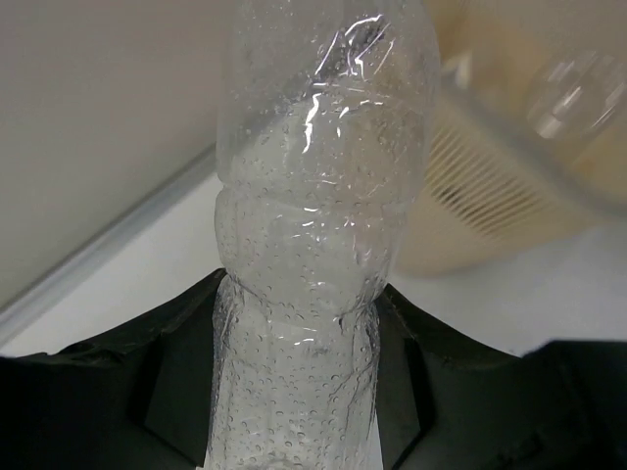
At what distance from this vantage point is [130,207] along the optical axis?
556mm

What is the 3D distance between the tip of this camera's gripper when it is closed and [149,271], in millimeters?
416

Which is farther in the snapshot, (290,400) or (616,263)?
(616,263)

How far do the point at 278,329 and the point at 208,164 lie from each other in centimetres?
50.9

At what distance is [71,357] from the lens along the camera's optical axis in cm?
6.5

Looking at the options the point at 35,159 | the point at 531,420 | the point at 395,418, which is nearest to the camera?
the point at 531,420

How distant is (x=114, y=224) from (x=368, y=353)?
0.52m

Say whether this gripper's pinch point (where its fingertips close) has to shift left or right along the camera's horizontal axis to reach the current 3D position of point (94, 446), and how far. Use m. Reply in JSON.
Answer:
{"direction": "left", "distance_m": 0.030}

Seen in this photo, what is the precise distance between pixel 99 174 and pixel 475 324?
0.52 meters

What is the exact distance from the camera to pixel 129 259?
20.31 inches

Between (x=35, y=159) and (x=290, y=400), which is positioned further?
(x=35, y=159)

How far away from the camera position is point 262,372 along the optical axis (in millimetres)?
113

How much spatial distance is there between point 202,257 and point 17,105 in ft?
0.83

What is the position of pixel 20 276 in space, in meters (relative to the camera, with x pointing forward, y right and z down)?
(0.509, -0.392, 0.051)

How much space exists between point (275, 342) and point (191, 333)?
0.03 meters

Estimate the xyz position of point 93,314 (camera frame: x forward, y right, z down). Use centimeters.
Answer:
(48.4, -27.9, 9.7)

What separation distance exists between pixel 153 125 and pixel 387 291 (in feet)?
1.62

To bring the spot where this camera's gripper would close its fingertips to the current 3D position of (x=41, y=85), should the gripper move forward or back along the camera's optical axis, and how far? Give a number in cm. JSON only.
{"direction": "forward", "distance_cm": 23.3}

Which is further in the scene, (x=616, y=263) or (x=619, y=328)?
(x=616, y=263)

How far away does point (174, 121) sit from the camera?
0.54m

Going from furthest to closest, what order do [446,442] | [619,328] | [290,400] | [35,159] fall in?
1. [619,328]
2. [35,159]
3. [290,400]
4. [446,442]

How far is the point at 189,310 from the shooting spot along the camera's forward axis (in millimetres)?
101

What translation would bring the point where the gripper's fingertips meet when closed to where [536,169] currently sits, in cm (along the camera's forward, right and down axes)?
(11.7, 16.2, -6.5)

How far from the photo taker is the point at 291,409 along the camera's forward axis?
11.5 cm

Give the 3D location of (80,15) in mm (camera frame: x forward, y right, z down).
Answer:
(367, -224, -216)

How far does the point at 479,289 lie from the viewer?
48.4cm

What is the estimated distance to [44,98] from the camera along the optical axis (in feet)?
1.29
